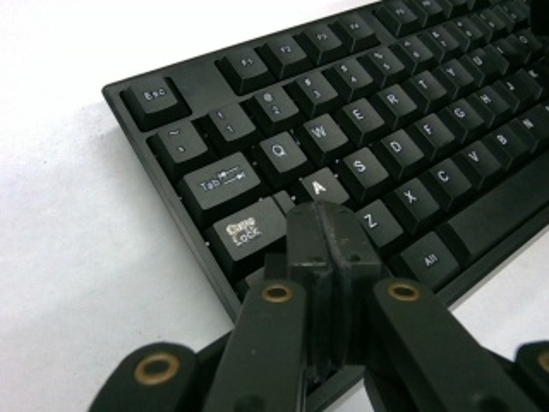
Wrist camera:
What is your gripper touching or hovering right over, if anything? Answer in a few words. Keys at the keyboard's left side
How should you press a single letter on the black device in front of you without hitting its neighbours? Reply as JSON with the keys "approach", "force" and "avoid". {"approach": "close the fingers and come straight down over the centre of the key", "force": "light, then release straight up", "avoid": "dragging the fingertips sideways across nearby keys"}
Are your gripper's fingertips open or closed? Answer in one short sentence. The fingertips are closed together.
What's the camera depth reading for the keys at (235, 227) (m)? about 0.116 m
